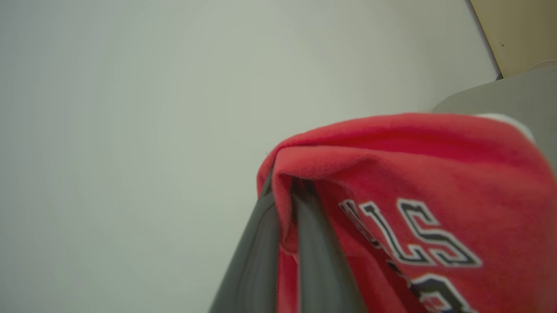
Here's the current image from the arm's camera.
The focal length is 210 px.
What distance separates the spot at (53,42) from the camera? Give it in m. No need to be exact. Around 0.32 m.
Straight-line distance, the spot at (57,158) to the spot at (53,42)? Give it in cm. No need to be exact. Around 18 cm.
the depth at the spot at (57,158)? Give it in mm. Around 330 mm.
